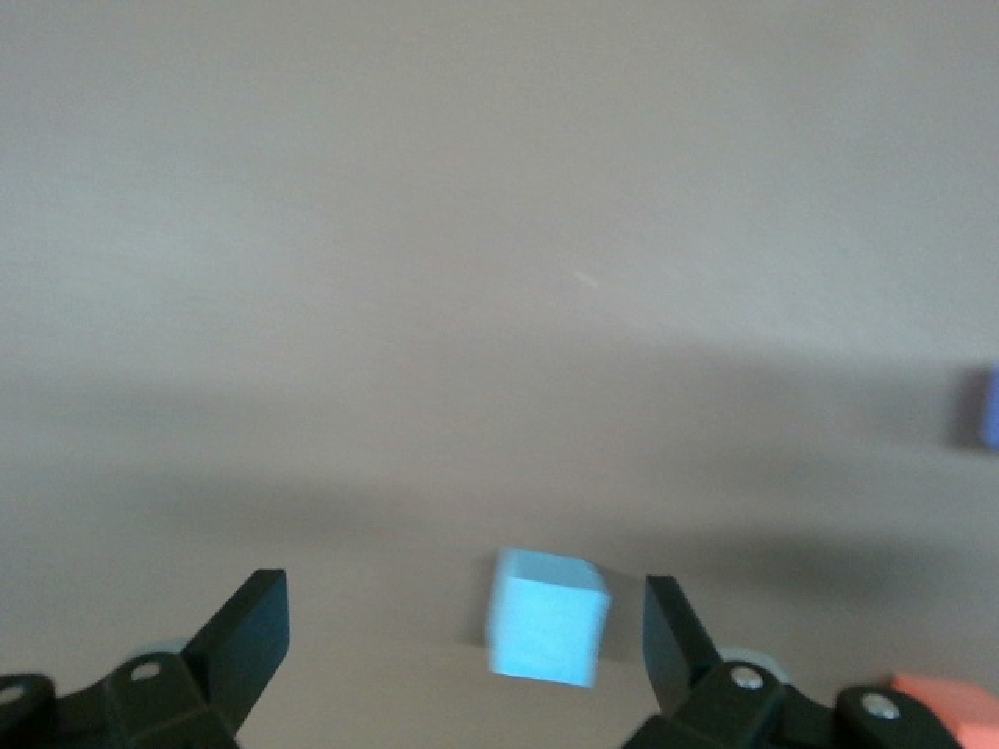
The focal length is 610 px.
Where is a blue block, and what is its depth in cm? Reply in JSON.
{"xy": [550, 601], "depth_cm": 36.9}
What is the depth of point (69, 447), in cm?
39.8
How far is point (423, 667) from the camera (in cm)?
41.4
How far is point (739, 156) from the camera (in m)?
0.408
